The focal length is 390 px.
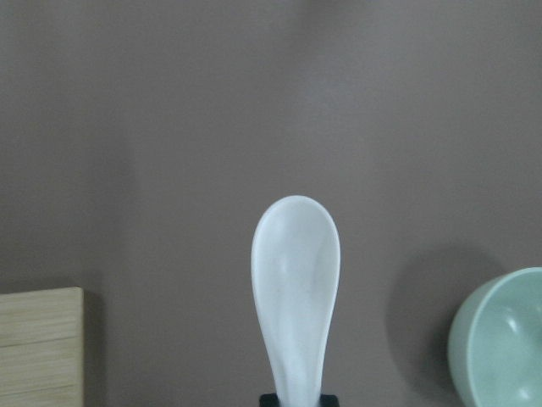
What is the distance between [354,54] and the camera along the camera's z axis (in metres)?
0.364

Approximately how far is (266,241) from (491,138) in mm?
297

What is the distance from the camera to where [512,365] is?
323 mm

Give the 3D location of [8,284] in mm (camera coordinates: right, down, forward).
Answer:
(-181, 54, 270)

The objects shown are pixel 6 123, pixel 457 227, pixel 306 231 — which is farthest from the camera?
pixel 457 227

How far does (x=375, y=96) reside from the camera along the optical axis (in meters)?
0.360

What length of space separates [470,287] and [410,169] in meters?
0.115

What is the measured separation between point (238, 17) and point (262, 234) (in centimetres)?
23.9

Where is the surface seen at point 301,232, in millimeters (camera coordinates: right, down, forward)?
(15, 13, 196)

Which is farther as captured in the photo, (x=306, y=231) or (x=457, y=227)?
(x=457, y=227)

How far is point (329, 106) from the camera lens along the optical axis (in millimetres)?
349

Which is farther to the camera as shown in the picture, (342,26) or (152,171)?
(342,26)

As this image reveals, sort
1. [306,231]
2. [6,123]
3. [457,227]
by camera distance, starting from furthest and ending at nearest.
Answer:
[457,227], [6,123], [306,231]

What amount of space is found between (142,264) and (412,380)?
230 millimetres

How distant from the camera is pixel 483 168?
1.214 ft

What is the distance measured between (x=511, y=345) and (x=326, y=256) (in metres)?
0.238

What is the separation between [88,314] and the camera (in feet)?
0.907

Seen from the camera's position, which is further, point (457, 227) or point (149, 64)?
point (457, 227)

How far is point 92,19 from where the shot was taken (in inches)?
12.56

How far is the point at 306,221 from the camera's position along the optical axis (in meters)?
0.201

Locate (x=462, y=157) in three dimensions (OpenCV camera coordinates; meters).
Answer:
(0.179, -0.045, 0.367)

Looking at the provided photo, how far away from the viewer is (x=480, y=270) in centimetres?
34.8

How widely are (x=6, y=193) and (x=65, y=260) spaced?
0.211 feet
